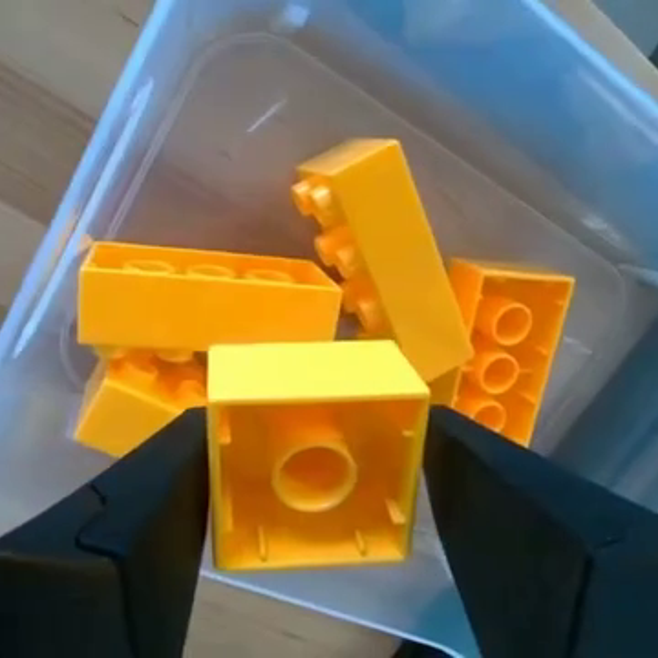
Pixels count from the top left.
The orange block located at (143, 390) — left of the gripper or not? (Y/N)
Answer: Y
What's the remaining forward stroke to the yellow-orange block located at (169, 298), in inches? Just the number.
Answer: 1.6
Does the hand's line of travel pass the yellow-orange block located at (169, 298) at a distance of 1 inch or less? (Y/N)
Answer: N
Measured only along the gripper's pointing direction, how far away from the fingertips is the orange block located at (143, 390), in inches? Just the number.
Answer: 1.6
